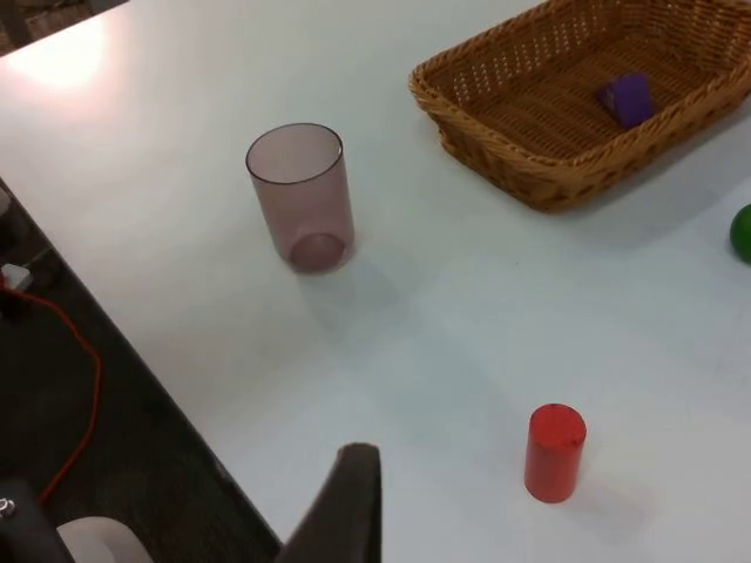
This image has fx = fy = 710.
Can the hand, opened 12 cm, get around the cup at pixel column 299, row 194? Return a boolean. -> True
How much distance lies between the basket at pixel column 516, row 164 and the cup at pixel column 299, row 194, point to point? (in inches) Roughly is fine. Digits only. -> 6
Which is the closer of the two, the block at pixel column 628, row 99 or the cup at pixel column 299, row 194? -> cup
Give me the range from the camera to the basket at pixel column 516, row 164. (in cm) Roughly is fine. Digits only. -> 52
